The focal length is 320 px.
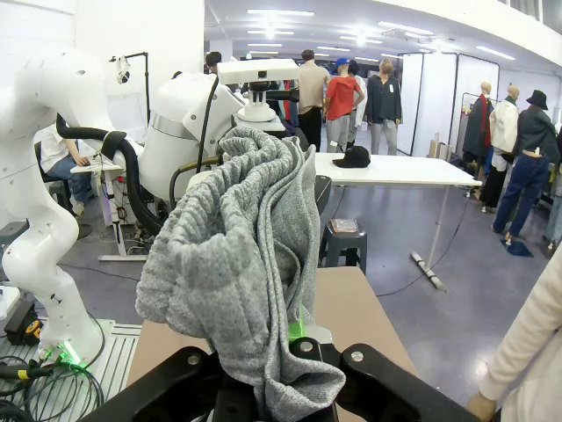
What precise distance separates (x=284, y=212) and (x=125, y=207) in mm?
2871

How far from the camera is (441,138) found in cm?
493.4

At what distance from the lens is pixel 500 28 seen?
3323mm

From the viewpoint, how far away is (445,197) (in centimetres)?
208.5

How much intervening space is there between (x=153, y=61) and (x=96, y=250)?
2.456 metres

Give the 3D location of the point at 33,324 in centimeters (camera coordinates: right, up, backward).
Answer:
(-76.6, -31.9, -74.0)

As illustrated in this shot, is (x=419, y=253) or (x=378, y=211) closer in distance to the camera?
(x=419, y=253)

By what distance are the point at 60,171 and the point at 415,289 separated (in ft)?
10.228

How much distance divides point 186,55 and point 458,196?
13.289 ft

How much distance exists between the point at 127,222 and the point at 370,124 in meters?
3.473

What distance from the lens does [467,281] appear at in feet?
7.376

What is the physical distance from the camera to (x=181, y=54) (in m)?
3.505

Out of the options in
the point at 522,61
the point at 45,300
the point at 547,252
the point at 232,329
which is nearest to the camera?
the point at 232,329

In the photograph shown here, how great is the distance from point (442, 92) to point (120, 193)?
517.0 centimetres

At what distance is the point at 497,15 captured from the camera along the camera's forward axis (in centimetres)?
321.0

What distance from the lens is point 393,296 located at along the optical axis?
214.5 centimetres

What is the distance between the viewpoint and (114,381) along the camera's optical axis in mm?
667

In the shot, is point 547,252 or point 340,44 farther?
point 340,44

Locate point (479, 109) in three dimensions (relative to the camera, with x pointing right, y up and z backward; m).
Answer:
(2.555, 1.447, -3.389)

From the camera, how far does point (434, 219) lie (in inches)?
129.68

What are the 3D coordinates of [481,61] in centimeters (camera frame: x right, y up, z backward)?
(341.3, 272.8, -417.5)

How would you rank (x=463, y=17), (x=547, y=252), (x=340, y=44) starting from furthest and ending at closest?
1. (x=340, y=44)
2. (x=463, y=17)
3. (x=547, y=252)

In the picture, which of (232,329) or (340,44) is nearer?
(232,329)
